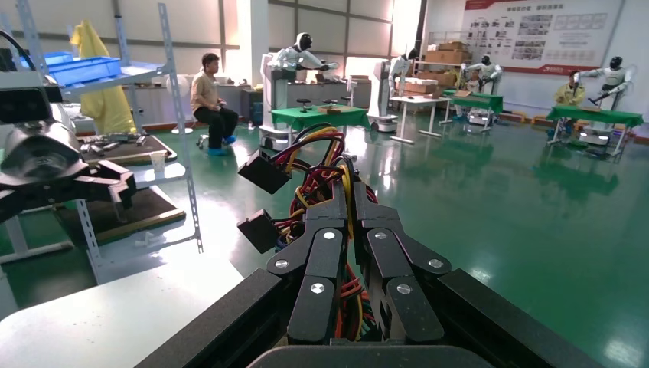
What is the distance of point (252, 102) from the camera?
20.464ft

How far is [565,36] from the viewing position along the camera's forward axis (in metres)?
6.36

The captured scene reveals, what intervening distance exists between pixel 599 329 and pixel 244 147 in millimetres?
4374

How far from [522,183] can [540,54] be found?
4.18 meters

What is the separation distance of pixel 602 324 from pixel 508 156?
3.67 metres

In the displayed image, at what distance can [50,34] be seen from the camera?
4549 millimetres

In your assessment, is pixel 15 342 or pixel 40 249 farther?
pixel 40 249

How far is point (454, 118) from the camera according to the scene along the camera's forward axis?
7.66m

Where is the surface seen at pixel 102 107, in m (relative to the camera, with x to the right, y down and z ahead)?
(-1.872, -0.665, 2.750)

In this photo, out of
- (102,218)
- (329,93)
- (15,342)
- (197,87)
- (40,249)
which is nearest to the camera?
(15,342)

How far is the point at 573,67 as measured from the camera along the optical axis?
6.42 metres

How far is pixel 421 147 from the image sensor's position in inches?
218.66

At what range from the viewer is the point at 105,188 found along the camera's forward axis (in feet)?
1.12

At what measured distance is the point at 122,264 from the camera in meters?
1.75

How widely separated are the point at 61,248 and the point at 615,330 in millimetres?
3492

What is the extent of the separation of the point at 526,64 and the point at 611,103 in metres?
1.70

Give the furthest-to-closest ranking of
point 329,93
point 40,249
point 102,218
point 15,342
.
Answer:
point 329,93 > point 40,249 > point 102,218 > point 15,342

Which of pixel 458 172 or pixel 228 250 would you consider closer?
pixel 228 250

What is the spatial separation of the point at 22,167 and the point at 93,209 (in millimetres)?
1865

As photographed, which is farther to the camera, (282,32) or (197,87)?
(282,32)

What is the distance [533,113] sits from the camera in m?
7.10

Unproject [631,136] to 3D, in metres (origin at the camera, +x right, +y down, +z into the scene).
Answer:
(5.652, -0.958, 6.137)

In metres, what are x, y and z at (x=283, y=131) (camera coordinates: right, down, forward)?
(-0.603, -0.775, 4.607)
